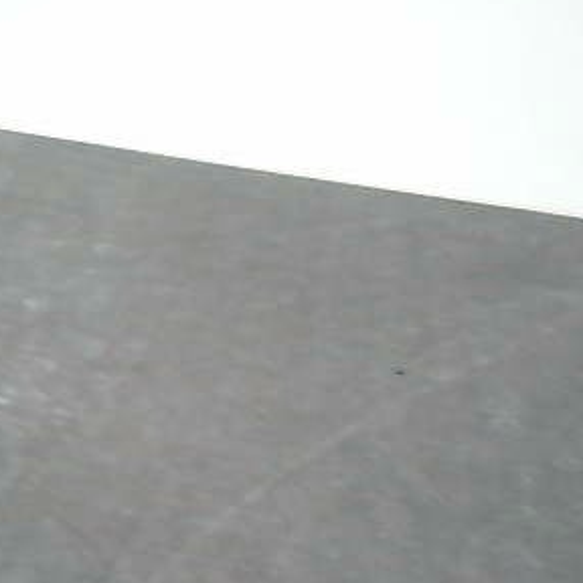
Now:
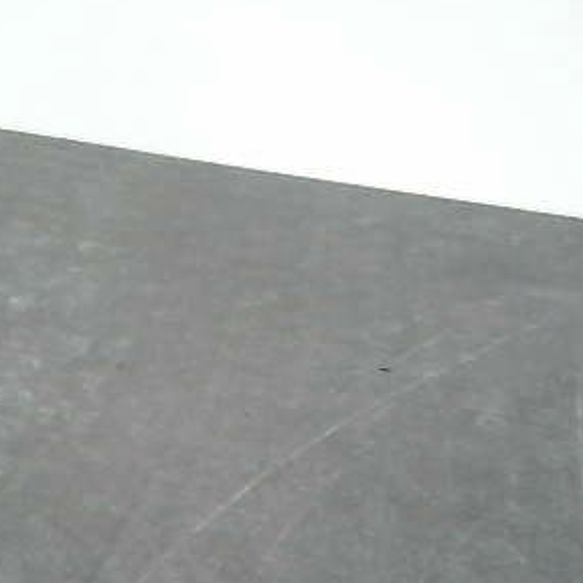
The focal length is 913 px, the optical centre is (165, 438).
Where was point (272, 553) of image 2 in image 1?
[283, 556]
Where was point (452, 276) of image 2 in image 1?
[468, 278]
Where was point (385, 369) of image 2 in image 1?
[400, 371]
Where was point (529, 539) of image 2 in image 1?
[543, 542]
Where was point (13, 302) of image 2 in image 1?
[28, 304]
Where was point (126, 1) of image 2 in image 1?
[141, 3]
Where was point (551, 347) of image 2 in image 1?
[567, 349]
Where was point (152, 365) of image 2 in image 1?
[165, 367]
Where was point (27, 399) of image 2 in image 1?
[40, 401]
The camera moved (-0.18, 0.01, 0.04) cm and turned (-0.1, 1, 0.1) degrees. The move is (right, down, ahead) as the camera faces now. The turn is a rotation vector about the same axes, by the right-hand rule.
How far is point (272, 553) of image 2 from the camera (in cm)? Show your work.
In image 1: (283, 556)
Lens distortion: small
With the camera's turn undone = (283, 556) rotated by (0.1, -1, -0.1) degrees = (267, 554)
Parallax in x = 267 - 272 = -5 px, too small to triangulate
Depth by eye ≈ 32.6 cm
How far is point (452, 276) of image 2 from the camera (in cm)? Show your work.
In image 1: (468, 278)
Lens distortion: small
With the camera's turn undone = (468, 278) rotated by (0.1, -1, -0.1) degrees = (450, 277)
Parallax in x = 450 - 452 = -2 px, too small to triangulate
Depth by eye ≈ 56.8 cm
